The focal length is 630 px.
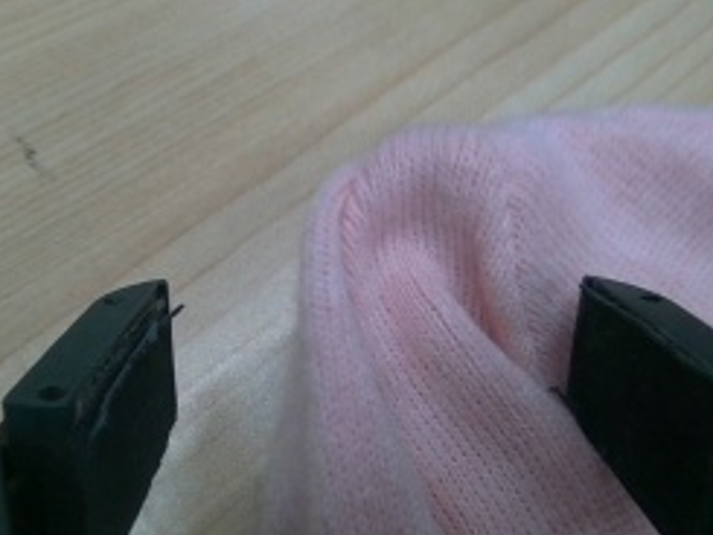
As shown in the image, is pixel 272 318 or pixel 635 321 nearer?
pixel 635 321

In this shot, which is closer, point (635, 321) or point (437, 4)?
point (635, 321)

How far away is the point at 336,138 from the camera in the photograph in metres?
0.163

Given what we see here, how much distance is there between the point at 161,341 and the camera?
94 mm

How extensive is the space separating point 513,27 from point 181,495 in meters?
0.151

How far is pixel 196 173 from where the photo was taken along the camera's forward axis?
0.155 metres

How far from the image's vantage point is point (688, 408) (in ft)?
0.244

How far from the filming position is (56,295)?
141 millimetres

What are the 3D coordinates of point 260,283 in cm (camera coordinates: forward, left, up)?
(14.7, 2.3, -0.4)

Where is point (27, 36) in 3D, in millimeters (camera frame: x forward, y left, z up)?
(164, 88, 62)

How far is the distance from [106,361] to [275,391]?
0.068 meters

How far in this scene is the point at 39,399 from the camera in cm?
6.5

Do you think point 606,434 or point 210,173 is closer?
point 606,434

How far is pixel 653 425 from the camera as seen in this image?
0.081 metres

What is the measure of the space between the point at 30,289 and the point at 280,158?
0.068m

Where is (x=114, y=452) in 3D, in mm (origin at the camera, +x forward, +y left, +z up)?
(75, 30, -23)

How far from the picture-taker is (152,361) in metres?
0.090

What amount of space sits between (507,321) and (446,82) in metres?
0.088

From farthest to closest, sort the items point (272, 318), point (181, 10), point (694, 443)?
point (181, 10)
point (272, 318)
point (694, 443)

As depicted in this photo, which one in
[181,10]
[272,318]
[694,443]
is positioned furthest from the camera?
[181,10]

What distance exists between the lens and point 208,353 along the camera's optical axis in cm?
14.0

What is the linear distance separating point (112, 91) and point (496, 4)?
11.0 cm

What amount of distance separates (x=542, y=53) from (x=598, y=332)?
11.2 centimetres
